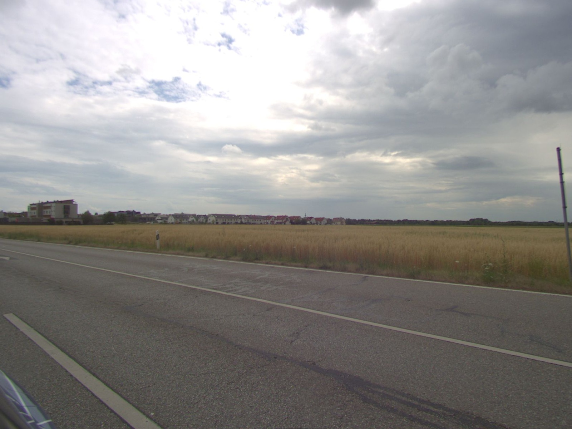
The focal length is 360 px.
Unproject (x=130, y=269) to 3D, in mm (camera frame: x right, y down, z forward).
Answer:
(-4794, 1652, 11207)

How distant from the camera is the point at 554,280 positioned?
7478 mm

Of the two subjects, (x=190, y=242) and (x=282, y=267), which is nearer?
(x=282, y=267)

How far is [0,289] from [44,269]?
3.65 m

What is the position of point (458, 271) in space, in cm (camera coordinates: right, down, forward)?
(426, 138, 867)

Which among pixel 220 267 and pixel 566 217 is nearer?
pixel 566 217

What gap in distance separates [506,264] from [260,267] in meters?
6.64

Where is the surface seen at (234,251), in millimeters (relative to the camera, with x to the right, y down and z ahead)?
(-2002, 1400, 14112)

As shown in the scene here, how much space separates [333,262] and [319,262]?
47cm

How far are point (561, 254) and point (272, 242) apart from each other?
956 centimetres

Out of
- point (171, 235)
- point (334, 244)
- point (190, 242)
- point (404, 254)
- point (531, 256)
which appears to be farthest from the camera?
point (171, 235)

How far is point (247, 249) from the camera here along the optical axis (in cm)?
1495

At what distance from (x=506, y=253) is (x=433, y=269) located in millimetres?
1932

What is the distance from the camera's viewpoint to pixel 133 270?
35.8 ft

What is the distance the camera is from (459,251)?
10.0 m

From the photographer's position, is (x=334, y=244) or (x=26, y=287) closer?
(x=26, y=287)

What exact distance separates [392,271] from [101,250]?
16824mm

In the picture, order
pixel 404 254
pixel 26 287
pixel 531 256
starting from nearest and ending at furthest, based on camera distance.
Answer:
pixel 26 287 → pixel 531 256 → pixel 404 254

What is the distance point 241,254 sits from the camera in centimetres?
1512

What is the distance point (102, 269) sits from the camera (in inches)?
446

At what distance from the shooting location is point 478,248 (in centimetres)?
1042

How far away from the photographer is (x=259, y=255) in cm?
1283

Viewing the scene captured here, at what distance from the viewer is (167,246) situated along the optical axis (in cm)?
1947
